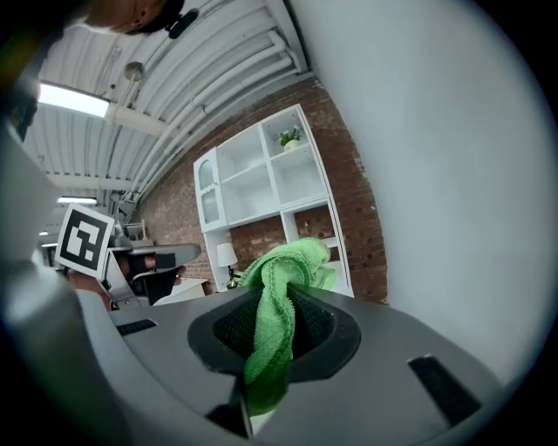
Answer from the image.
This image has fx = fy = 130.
Question: How far is the spot at pixel (281, 199) beyond the green cloth located at (277, 296) as seen from the camera?
a: 31.5 cm
b: 68.5 cm
Answer: b: 68.5 cm

Question: what is distance of the spot at pixel (245, 333) to the camera
a: 16.6 cm
b: 11.1 cm
c: 24.8 cm
d: 7.4 cm
Answer: d: 7.4 cm

Question: Identify the one closer to the camera: the spot at pixel (347, 183) or the spot at pixel (173, 227).
a: the spot at pixel (347, 183)
b: the spot at pixel (173, 227)
Answer: a: the spot at pixel (347, 183)

Question: Figure out the depth difference between the spot at pixel (189, 273) and the closer spot at pixel (381, 188)
a: 61.5 cm
b: 88.4 cm
Answer: b: 88.4 cm

Question: i need the depth for the spot at pixel (301, 144)
a: 76.5 cm
b: 44.7 cm
Answer: a: 76.5 cm

